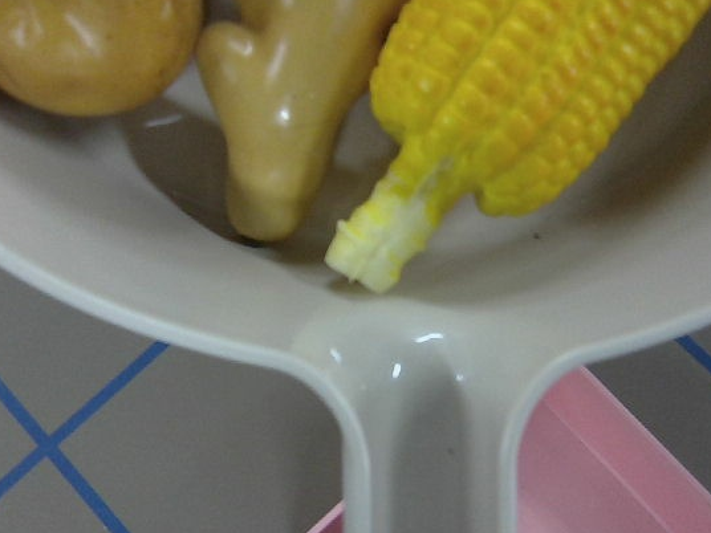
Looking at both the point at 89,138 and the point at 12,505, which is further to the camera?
the point at 12,505

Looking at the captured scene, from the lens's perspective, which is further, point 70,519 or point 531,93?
point 70,519

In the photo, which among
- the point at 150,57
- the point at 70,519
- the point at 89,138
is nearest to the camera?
the point at 150,57

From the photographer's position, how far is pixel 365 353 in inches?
4.85

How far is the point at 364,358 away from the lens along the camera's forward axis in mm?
122

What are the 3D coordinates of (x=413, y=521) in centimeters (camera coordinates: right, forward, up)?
(1.1, 11.5, -4.8)

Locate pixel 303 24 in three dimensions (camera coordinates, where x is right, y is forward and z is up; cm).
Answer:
(-1.1, 13.2, 5.1)

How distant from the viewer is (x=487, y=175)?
0.415 ft

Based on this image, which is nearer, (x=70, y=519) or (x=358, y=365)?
(x=358, y=365)

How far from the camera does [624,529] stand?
0.427 m

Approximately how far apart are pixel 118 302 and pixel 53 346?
42.4 centimetres

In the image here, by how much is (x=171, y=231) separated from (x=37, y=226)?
0.106 ft

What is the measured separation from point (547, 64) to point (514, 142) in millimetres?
16

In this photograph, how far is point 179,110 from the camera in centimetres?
15.5

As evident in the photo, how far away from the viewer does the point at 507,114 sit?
0.122 metres

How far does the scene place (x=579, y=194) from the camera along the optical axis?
15.3 centimetres

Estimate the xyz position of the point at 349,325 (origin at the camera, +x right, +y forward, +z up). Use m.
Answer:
(-0.001, 0.128, -0.012)

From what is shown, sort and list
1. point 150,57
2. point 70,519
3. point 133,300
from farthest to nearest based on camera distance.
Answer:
point 70,519 > point 150,57 > point 133,300

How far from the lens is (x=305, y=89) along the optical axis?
0.135 metres

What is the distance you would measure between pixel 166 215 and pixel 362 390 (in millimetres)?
67

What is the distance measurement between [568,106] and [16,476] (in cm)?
48.4

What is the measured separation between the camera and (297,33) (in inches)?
5.20

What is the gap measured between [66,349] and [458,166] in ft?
1.437
